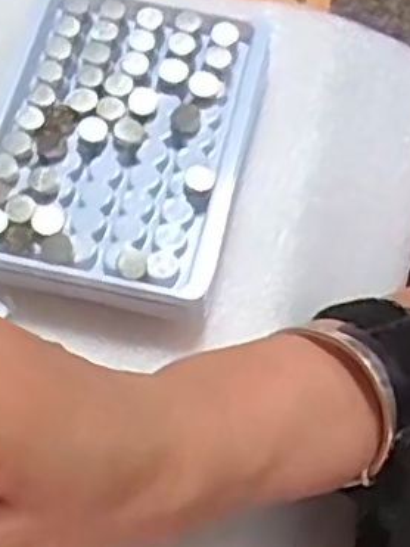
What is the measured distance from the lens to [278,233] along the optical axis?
33.5 cm

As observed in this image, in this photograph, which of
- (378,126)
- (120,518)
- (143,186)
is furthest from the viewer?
(378,126)

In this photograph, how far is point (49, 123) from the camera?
0.331m

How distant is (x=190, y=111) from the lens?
334 mm

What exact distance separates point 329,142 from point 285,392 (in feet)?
0.464

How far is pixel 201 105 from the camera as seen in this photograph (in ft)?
1.099

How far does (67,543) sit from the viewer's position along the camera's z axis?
215 millimetres

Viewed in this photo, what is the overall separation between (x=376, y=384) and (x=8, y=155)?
162 millimetres

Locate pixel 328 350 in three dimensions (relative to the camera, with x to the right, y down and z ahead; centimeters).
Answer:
(4.0, 2.5, 27.2)

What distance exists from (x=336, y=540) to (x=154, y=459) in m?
0.106

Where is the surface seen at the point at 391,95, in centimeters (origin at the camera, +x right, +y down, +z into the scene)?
(8.3, -7.9, 38.0)

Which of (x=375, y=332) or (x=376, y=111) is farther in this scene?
(x=376, y=111)

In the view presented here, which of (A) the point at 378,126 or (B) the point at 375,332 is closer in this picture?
(B) the point at 375,332

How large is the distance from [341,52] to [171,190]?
0.374 ft

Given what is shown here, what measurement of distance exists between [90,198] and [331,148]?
0.107m

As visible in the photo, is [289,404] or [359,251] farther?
[359,251]

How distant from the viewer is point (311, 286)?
331 millimetres

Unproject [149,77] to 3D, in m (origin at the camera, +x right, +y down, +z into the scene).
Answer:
(-0.022, -0.077, 0.341)

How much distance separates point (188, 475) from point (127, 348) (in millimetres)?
93

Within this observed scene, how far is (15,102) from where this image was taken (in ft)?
1.092

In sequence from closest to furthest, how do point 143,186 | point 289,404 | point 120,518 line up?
point 120,518, point 289,404, point 143,186

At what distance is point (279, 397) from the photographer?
0.255 meters

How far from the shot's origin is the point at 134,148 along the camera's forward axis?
327 mm
